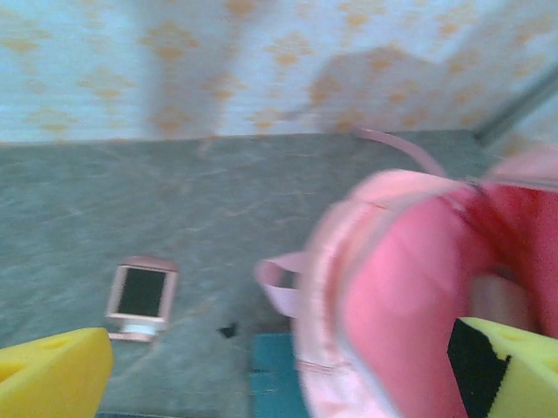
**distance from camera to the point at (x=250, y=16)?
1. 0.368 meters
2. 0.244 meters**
1. 0.368 meters

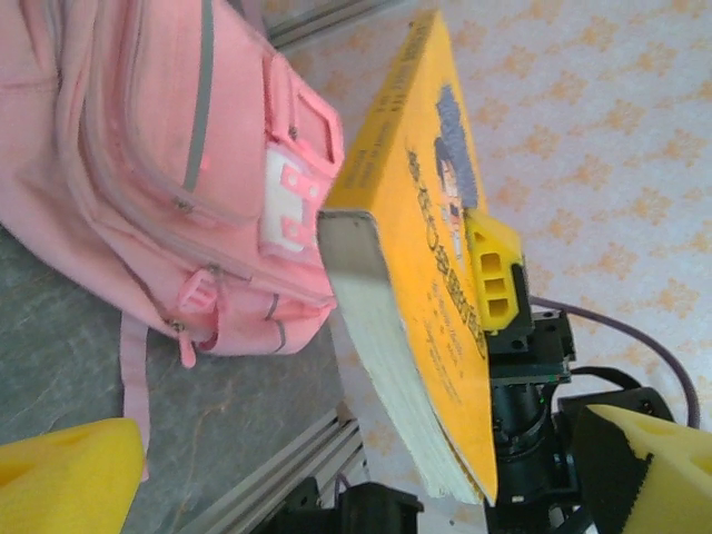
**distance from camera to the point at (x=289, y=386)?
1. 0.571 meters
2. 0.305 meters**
1. 0.571 meters

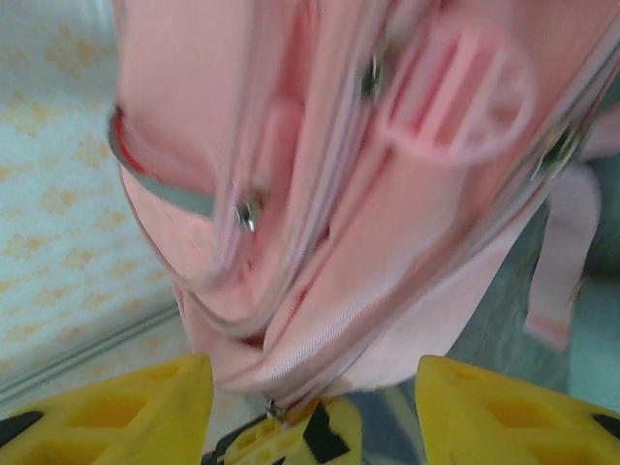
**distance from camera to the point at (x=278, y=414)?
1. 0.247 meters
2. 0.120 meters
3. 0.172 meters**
3. 0.172 meters

